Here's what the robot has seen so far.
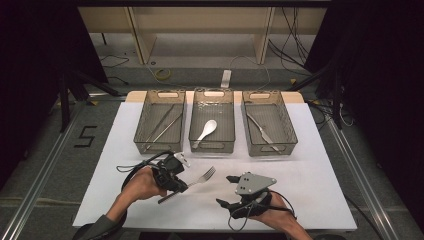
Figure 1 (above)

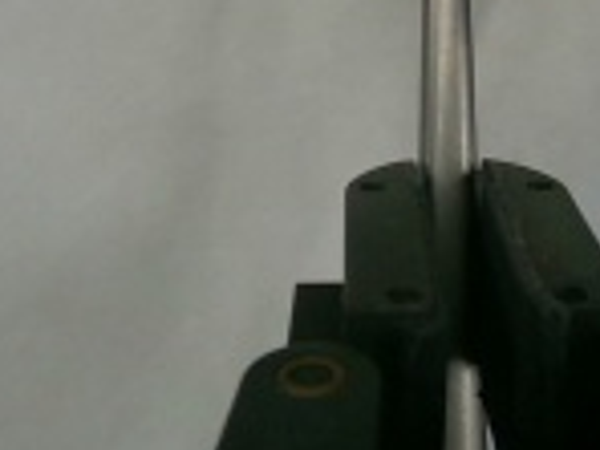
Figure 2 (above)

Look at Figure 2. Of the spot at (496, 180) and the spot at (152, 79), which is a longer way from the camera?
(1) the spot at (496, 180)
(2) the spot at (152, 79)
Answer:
(2) the spot at (152, 79)
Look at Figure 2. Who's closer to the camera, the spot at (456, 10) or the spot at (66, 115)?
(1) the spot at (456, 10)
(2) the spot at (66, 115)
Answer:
(1) the spot at (456, 10)
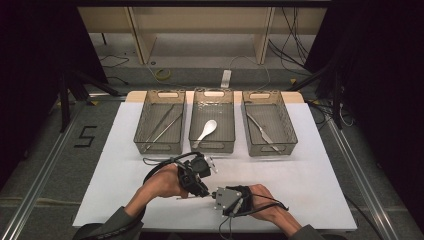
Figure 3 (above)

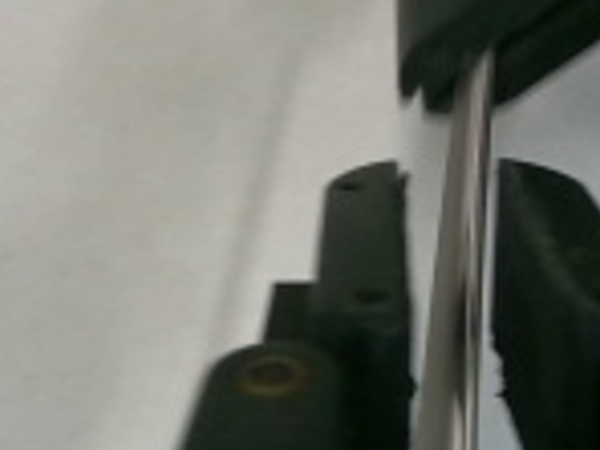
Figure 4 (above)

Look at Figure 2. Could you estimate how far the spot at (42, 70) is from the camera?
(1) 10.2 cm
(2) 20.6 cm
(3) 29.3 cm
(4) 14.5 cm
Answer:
(4) 14.5 cm
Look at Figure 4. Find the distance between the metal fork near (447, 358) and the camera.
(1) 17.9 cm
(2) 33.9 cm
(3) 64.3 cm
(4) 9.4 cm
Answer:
(4) 9.4 cm
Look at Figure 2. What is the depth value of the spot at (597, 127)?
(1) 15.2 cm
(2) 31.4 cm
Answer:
(1) 15.2 cm
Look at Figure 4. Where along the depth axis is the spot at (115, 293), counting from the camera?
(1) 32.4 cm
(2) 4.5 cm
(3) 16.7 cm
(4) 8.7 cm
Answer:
(3) 16.7 cm
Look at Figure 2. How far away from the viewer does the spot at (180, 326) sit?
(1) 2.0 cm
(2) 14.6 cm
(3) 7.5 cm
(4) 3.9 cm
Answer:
(2) 14.6 cm
